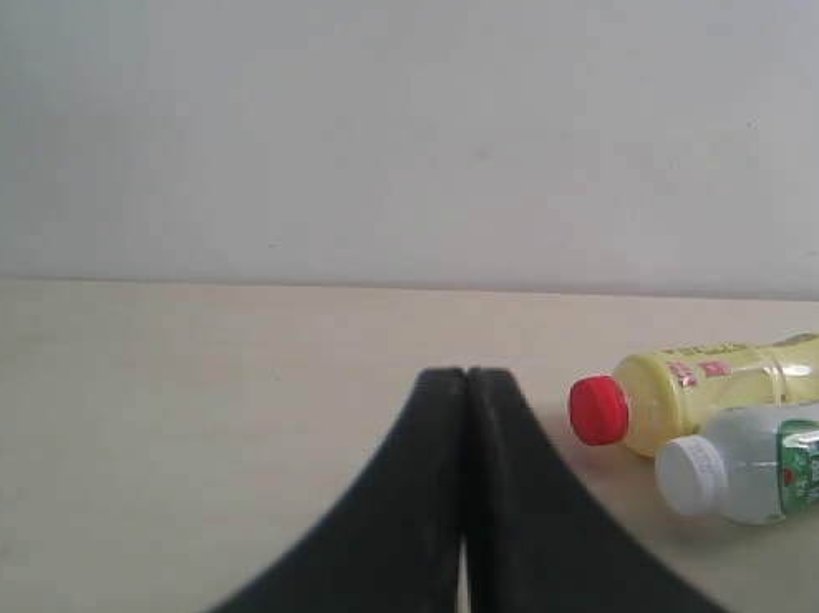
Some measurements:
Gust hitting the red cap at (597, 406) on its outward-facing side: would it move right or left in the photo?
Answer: Left
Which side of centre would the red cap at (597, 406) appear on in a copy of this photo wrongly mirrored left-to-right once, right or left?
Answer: Left
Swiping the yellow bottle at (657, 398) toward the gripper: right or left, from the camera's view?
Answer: Left
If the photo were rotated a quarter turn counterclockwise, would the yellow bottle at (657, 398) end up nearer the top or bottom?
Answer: Top
